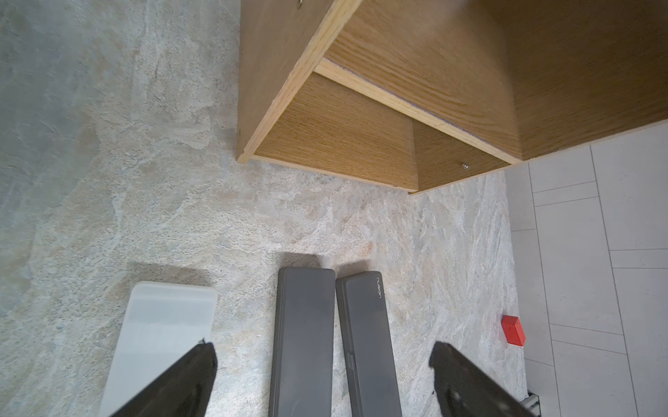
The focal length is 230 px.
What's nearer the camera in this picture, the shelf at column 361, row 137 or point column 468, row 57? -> point column 468, row 57
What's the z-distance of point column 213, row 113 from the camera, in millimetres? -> 261 mm
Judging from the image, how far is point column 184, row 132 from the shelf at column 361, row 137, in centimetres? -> 22.8 cm
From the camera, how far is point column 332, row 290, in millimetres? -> 285 mm
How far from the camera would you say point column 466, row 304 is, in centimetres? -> 48.4 cm
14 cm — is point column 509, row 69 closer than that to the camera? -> nope
